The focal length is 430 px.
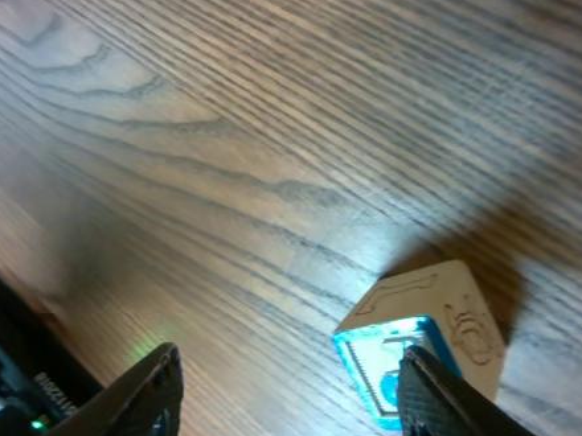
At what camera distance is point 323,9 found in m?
0.115

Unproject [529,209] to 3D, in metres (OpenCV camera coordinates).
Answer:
(0.058, -0.002, 0.104)

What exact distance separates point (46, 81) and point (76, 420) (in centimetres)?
18.3

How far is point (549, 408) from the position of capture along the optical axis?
0.118m

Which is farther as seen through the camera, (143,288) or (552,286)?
(143,288)

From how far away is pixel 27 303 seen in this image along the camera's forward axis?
0.293 metres

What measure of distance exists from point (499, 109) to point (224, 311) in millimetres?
128

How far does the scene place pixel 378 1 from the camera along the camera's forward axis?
10.7cm

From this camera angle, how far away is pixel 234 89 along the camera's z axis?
140 mm

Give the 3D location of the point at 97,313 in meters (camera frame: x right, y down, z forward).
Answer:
(-0.110, 0.054, 0.243)

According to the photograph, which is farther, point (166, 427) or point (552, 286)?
point (552, 286)

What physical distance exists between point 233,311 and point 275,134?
7.9cm

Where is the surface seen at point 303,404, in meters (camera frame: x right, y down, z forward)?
(0.005, 0.075, 0.173)

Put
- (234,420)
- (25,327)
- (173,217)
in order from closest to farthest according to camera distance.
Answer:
1. (173,217)
2. (234,420)
3. (25,327)

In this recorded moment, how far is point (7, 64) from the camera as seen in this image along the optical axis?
210mm

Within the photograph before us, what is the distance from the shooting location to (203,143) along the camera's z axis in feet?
0.510

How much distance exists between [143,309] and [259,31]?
0.149m

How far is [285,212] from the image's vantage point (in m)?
0.145

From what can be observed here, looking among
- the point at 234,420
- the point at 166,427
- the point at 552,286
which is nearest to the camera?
the point at 166,427

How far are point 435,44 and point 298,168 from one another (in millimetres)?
54

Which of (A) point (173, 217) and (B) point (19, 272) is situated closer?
(A) point (173, 217)

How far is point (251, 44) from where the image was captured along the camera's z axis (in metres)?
0.131
